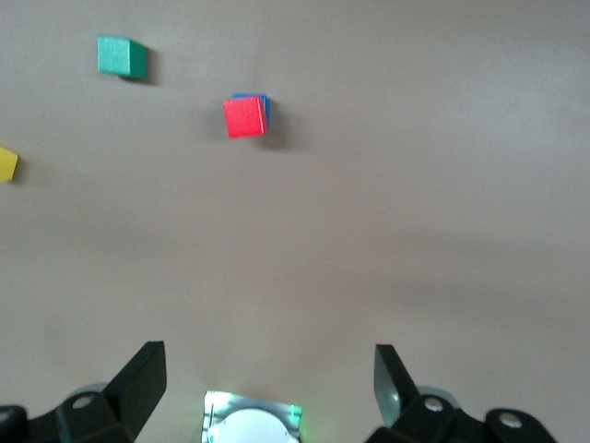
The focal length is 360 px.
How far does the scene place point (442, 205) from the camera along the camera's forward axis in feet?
1.93

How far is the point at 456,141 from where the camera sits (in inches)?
22.08

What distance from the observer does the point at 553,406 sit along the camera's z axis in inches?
26.61

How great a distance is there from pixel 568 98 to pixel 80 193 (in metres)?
0.81

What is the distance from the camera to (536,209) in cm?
58.2

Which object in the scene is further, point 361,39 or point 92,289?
point 92,289

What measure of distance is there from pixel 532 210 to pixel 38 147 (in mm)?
835

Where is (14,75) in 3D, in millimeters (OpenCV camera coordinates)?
(-456, -238, 570)

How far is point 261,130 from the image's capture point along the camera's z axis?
485 mm

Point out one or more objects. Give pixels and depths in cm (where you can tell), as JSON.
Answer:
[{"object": "green cube", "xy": [122, 57], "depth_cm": 50.6}, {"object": "blue cube", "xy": [267, 115]}, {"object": "yellow cube", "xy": [7, 164], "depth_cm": 58.7}, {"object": "red block", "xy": [244, 116], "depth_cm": 48.2}]

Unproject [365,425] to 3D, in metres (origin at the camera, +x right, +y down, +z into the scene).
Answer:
(0.138, 0.409, 0.714)

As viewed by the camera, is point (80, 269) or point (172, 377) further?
point (172, 377)

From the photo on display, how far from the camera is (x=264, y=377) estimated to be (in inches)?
27.44

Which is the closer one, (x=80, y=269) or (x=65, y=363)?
(x=80, y=269)

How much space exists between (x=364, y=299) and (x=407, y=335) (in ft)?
0.36

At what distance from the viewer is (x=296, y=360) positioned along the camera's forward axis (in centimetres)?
68.2

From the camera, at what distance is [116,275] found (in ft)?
2.15

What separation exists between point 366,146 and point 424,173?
0.10 meters
